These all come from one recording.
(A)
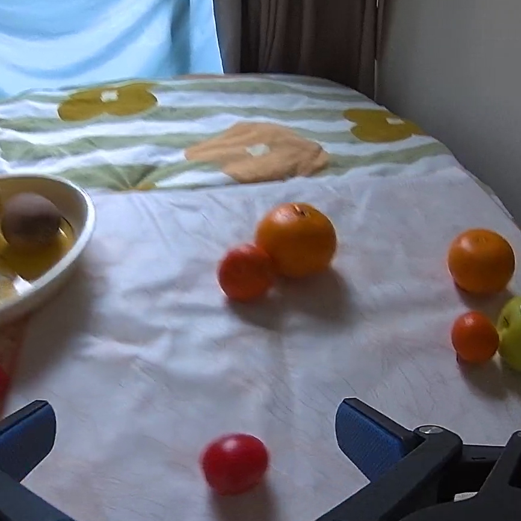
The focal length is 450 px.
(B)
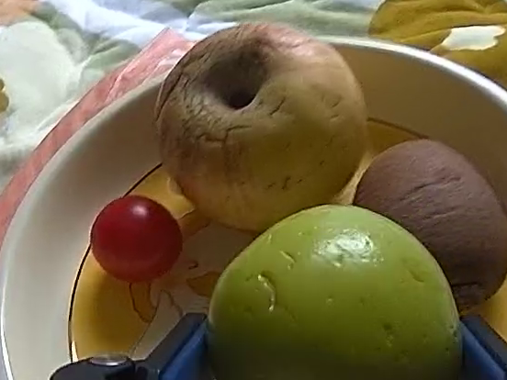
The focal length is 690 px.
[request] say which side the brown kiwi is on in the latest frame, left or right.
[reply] Right
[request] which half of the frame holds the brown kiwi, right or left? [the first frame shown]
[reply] Left
